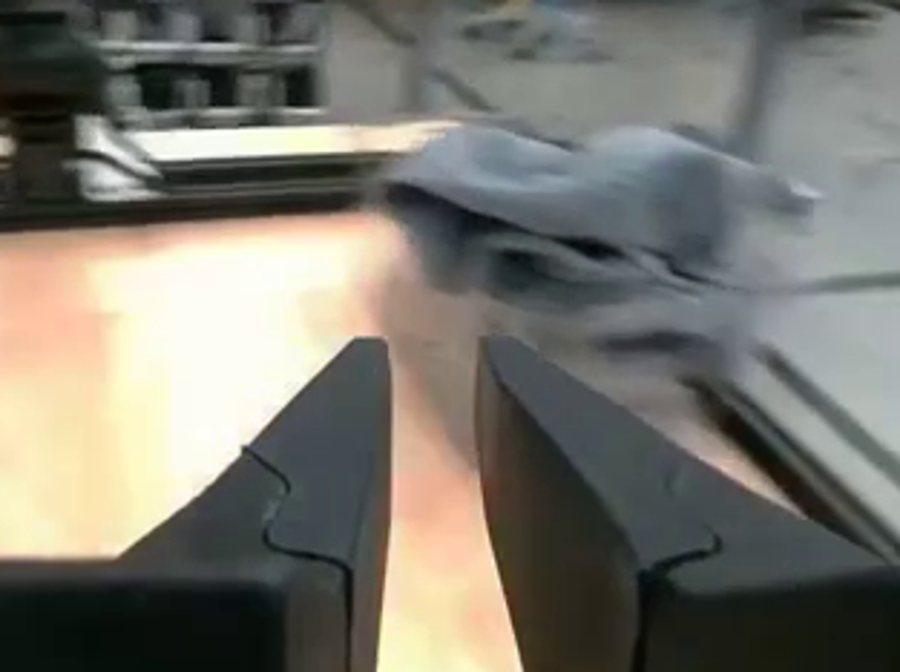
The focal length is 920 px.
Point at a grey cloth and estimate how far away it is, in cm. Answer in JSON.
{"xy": [565, 228], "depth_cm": 43.3}
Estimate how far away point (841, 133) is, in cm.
345.7
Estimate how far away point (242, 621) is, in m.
0.033
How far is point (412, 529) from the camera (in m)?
0.432
